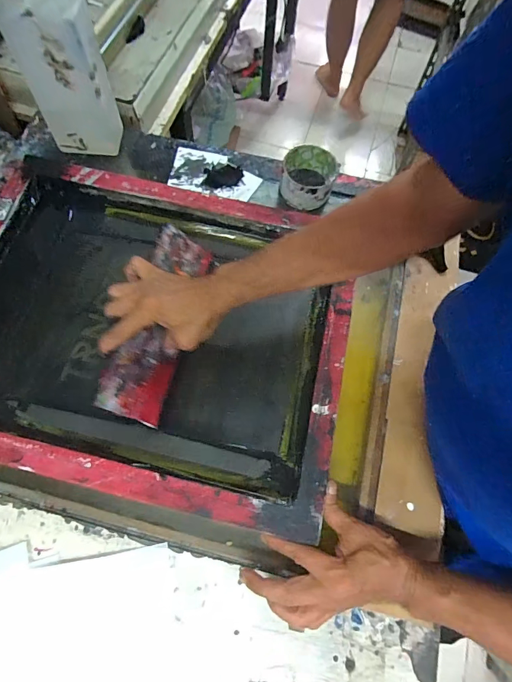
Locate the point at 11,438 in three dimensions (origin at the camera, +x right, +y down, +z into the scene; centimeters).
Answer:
(-26.4, 10.5, 40.2)

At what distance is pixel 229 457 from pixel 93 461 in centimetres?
14.9

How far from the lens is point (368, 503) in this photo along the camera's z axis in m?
0.444

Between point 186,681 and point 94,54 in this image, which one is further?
point 94,54

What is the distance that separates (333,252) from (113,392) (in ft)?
0.909

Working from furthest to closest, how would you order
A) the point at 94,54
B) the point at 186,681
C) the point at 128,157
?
the point at 128,157
the point at 94,54
the point at 186,681

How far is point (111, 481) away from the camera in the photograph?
0.396 m

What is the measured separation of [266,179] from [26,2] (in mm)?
353

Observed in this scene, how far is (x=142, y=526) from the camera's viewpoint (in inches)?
16.51

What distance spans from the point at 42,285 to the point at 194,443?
29.1 cm

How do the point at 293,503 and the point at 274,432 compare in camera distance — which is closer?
the point at 293,503

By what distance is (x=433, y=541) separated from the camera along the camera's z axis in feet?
1.445

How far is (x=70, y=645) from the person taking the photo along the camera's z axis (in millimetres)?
379

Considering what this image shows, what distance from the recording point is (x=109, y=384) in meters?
0.405

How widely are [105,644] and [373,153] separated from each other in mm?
1872

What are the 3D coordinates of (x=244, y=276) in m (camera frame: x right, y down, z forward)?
(-0.013, -0.071, 0.409)

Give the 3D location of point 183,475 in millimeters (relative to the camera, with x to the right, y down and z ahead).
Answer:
(-83, 154, 433)

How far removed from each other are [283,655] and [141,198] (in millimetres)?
576

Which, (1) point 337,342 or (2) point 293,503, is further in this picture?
(1) point 337,342

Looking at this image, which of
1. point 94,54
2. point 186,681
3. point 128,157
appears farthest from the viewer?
point 128,157

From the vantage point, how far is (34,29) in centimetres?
42.3

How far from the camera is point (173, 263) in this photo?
1.543 feet

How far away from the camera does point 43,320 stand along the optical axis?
19.04 inches
